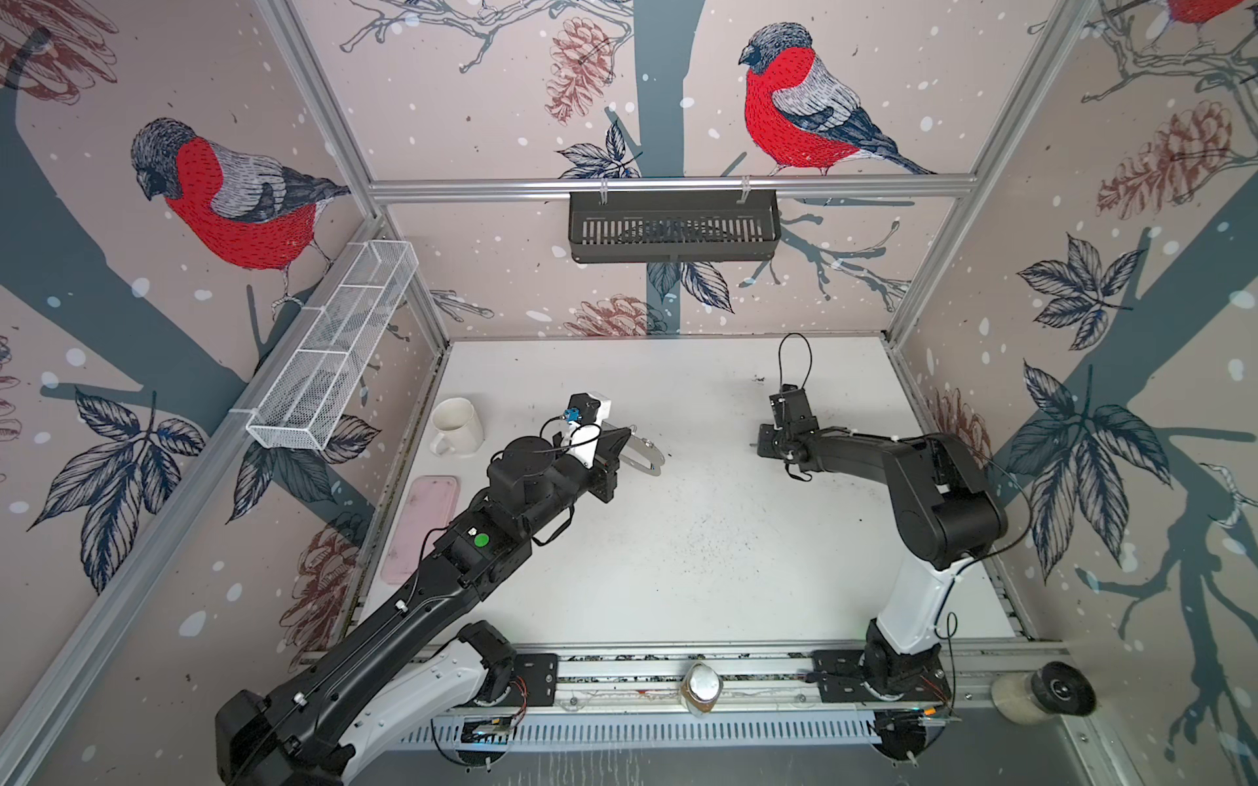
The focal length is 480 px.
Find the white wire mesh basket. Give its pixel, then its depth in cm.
(340, 333), 82.9 cm
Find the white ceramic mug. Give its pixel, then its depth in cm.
(457, 426), 95.8 cm
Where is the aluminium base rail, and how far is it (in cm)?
(590, 680), 75.9 cm
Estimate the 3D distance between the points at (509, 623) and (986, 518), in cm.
72.6
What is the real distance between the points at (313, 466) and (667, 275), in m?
0.824
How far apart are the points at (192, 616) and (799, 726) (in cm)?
83.9
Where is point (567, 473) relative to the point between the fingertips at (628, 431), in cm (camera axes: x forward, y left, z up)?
-10.0, 7.3, -4.3
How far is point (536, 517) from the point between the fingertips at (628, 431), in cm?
19.4
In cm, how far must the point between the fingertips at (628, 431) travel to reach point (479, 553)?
26.9
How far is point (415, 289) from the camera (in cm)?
115.4
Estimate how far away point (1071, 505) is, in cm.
74.3
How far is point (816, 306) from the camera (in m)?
1.230
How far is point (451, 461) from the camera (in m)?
1.002
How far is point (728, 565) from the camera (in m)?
0.867
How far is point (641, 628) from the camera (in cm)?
80.1
